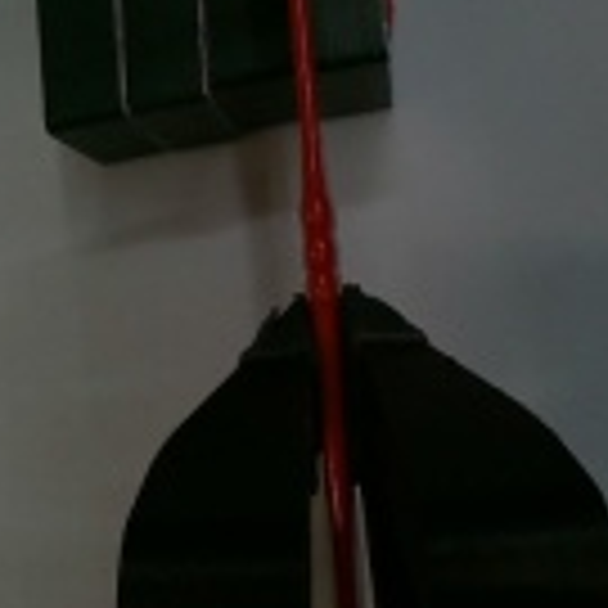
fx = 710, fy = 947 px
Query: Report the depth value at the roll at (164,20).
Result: about 15.0 centimetres
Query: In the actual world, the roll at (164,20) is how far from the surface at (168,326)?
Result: about 6.0 centimetres
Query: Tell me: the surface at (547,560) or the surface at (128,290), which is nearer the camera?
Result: the surface at (547,560)
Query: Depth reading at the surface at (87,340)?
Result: about 18.6 centimetres
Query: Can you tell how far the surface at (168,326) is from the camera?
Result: about 18.3 centimetres
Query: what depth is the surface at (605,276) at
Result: about 16.9 centimetres
